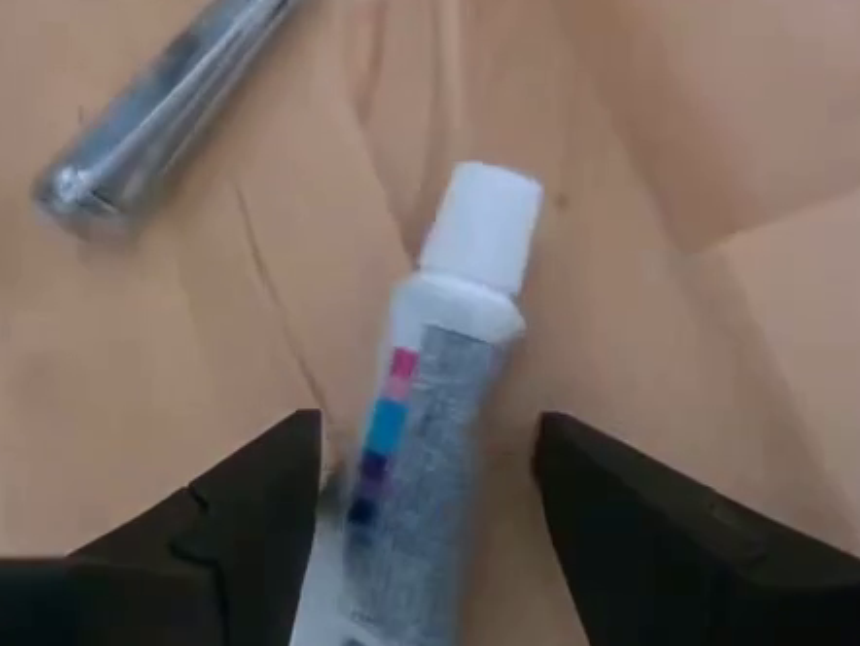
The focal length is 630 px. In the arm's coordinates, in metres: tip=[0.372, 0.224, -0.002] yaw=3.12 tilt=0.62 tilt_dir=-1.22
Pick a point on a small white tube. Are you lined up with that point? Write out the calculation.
Small white tube: pixel (425, 394)
Going straight down, the gripper lands at: (444, 432)
Offset right in the picture ≈ -0.001 m
Offset up in the picture ≈ 0.006 m
Picture right, in the arm's axes = (cos(yaw), sin(yaw)) = (cos(3.12), sin(3.12)) = (-1.000, 0.022)
Picture up, in the arm's axes = (-sin(yaw), cos(yaw)) = (-0.022, -1.000)
Move = offset right × picture right + offset up × picture up = -0.001 × (-1.000, 0.022) + 0.006 × (-0.022, -1.000) = (0.001, -0.006) m
Target = tip + move = (0.372, 0.224) + (0.001, -0.006) = (0.373, 0.218) m
Length of the move = √(0.001² + (-0.006)²) = 0.006 m
Lined up (within 0.02 m)? 0.006 < 0.02, so yes
